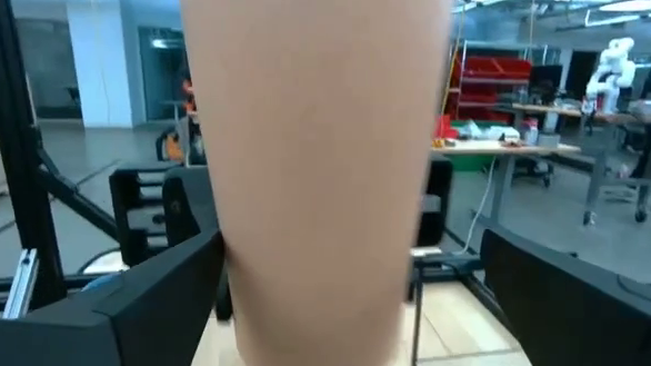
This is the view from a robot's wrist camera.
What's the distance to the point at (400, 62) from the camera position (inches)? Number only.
2.9
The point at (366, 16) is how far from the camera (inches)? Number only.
2.6
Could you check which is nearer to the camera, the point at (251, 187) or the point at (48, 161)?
point at (251, 187)
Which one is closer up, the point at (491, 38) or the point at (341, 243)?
point at (341, 243)
